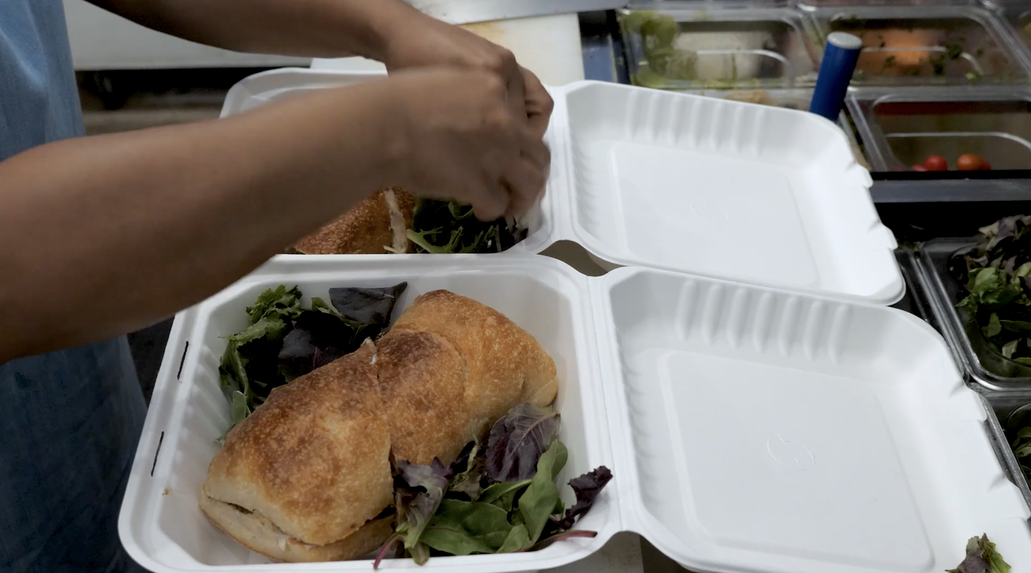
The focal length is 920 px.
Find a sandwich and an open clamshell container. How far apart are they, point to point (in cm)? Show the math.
Sandwich: at (370, 430), depth ≈ 42.5 cm
Open clamshell container: at (692, 188), depth ≈ 62.5 cm
Offset across the image ≈ 22.9 cm
Depth offset = 62.5 − 42.5 = 20.0 cm
Total distance = √(offset across the image² + depth offset²) = √(22.9² + 20.0²) = 30.4 cm
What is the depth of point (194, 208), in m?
0.327
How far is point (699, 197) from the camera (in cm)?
61.9
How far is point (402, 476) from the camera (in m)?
0.421
